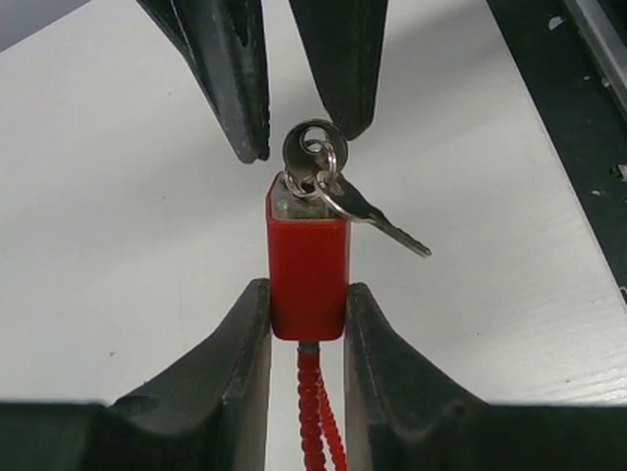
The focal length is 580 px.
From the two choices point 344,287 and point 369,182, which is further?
point 369,182

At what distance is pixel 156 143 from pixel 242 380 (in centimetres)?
37.8

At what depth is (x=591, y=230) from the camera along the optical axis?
0.924 ft

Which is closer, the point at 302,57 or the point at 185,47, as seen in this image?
the point at 185,47

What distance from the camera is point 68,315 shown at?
407 mm

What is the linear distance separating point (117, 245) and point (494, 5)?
0.996ft

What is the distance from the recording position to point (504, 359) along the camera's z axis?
27.6 centimetres

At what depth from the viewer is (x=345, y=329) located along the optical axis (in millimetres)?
121

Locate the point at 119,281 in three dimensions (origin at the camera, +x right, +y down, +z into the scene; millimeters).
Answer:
(-132, 31, 400)

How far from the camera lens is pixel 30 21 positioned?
0.630 metres

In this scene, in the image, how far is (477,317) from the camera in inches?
11.37

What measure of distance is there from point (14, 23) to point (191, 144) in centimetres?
35.8

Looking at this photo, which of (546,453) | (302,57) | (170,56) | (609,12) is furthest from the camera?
(170,56)

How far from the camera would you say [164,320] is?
0.370 meters

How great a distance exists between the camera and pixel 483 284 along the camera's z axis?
0.294 metres

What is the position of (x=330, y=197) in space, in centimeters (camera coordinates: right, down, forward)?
(0.4, -0.8, 12.3)

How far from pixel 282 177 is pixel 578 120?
0.251 metres

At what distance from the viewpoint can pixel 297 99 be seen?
39.5 cm

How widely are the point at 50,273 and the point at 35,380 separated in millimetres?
78

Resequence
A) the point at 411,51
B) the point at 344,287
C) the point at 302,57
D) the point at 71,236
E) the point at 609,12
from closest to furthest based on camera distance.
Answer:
the point at 344,287, the point at 609,12, the point at 411,51, the point at 302,57, the point at 71,236

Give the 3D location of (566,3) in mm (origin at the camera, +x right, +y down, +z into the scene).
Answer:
(156, -144, 353)

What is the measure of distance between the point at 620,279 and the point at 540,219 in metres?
0.047
